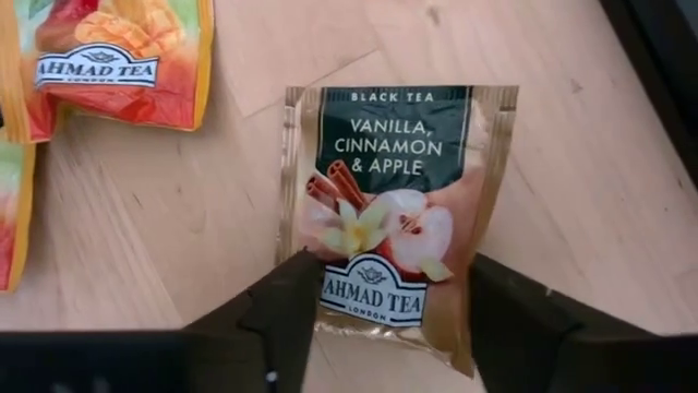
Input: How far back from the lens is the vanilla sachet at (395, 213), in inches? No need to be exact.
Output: 3 inches
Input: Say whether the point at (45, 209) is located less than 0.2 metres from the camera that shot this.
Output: yes
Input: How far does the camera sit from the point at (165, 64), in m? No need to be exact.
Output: 0.10 metres
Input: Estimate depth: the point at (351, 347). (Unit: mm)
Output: 109 millimetres
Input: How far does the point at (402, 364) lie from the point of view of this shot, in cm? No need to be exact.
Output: 11 centimetres
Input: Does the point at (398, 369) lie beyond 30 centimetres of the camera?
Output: no
